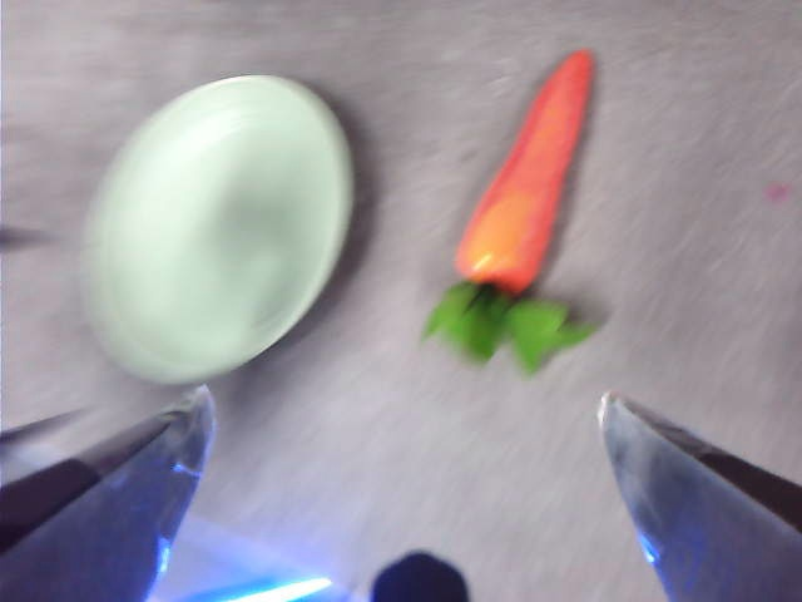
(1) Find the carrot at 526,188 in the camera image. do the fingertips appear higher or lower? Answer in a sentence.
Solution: The fingertips are lower in the camera image.
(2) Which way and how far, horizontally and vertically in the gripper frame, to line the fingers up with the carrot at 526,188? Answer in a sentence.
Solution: It's 2.4 in to the right and 0.8 in up.
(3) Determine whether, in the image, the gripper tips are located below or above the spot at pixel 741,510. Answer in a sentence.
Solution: In the image, the gripper tips are above the spot at pixel 741,510.
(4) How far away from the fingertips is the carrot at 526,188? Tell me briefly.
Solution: About 7.4 in straight-line.
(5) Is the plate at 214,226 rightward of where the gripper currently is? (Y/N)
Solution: N
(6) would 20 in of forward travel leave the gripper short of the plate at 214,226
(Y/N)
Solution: N
